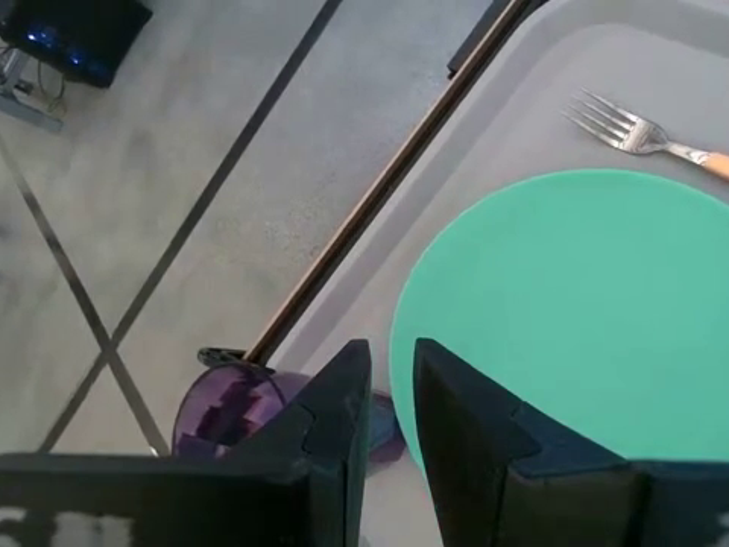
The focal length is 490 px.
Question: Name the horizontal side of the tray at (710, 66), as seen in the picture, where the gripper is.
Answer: left

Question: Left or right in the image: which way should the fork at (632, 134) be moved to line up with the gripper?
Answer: left

